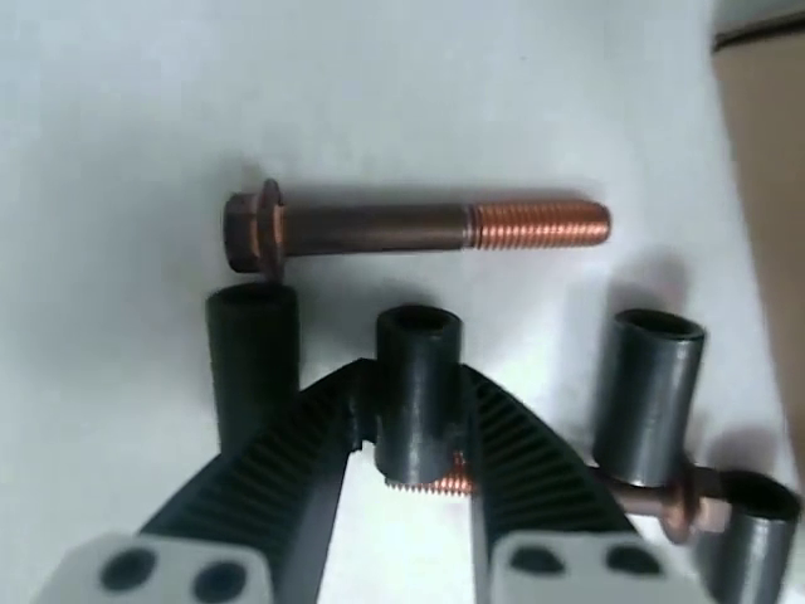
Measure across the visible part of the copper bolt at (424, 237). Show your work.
Actual span ~ 8.4 cm
Opposite edges: (222, 226), (587, 246)
Apparent span = sqrt((587 - 222)**2 + (246 - 226)**2) = 366 px
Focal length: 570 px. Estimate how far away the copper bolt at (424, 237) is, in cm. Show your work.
Depth = focal length * actual span / apparent span = 570 * 8.4 / 366 = 13.1 cm
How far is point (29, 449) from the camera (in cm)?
16.0
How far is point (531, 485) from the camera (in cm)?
9.5
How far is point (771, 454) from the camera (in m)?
0.17
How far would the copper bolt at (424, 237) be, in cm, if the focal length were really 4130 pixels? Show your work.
Depth = focal length * actual span / apparent span = 4130 * 8.4 / 366 = 94.8 cm
